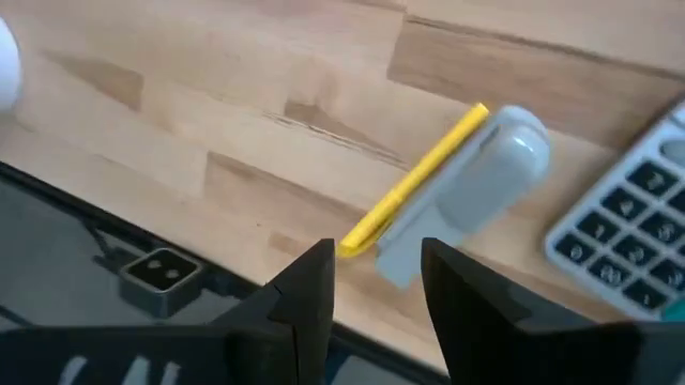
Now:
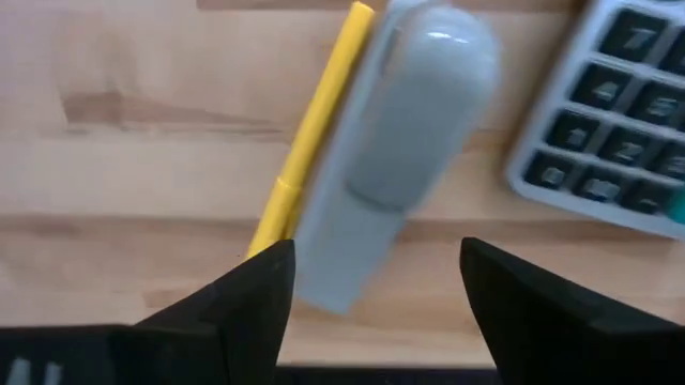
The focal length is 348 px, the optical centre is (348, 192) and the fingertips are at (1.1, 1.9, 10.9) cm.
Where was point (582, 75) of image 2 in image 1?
[613, 192]
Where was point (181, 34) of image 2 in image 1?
[369, 88]
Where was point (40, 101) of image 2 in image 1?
[273, 98]
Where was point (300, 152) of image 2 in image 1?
[413, 178]
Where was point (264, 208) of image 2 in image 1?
[374, 205]
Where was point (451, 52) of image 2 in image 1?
[524, 150]
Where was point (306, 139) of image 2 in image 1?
[420, 171]
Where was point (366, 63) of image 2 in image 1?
[473, 141]
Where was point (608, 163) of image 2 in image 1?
[620, 257]
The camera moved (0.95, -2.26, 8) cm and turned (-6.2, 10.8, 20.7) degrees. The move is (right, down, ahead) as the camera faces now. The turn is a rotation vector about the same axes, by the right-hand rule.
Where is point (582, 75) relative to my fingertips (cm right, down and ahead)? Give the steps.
In image 1: (613, 192)
Lens distortion: small
Without the rotation = (613, 192) rotated by (6.2, -10.8, -20.7) degrees = (505, 83)
Disparity in x = 505 - 582 = -77 px
Pixels from centre = 505 - 348 = 157 px
Depth = (focal length × move right - pixels from centre × move ahead) / disparity = (348 × 0.95 - 157 × 8) / (-77) = (330.6 - 1256) / (-77) = -925.4 / (-77) = 12.0 cm
Right of the camera = (x - centre x) × depth / focal length = (582 - 348) × 12.0 / 348 = 8.1 cm
Down from the camera = (y - centre y) × depth / focal length = (75 - 192) × 12.0 / 348 = -4.0 cm
Offset = (right, down, depth) - fingertips = (8.1, -4.0, 12.0) - (1.1, 1.9, 10.9) = (7.0, -5.9, 1.1) cm
Is that point where the fingertips would close? no
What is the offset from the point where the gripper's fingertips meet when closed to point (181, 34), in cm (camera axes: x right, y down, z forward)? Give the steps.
In image 1: (369, 88)
Lens distortion: small
Without the rotation = (369, 88) rotated by (6.2, -10.8, -20.7) degrees = (256, 55)
Disparity in x = 256 - 181 = 75 px
Pixels from centre = 256 - 348 = -92 px
Depth = (focal length × move right - pixels from centre × move ahead) / disparity = (348 × 0.95 - (-92) × 8) / 75 = (330.6 - (-736)) / 75 = 1066.6 / 75 = 14.2 cm
Right of the camera ≈ -7.0 cm
Down from the camera ≈ -6.6 cm
Offset = (right, down, depth) - fingertips = (-7.0, -6.6, 14.2) - (1.1, 1.9, 10.9) = (-8.1, -8.5, 3.3) cm
Is that point where the fingertips would close? no
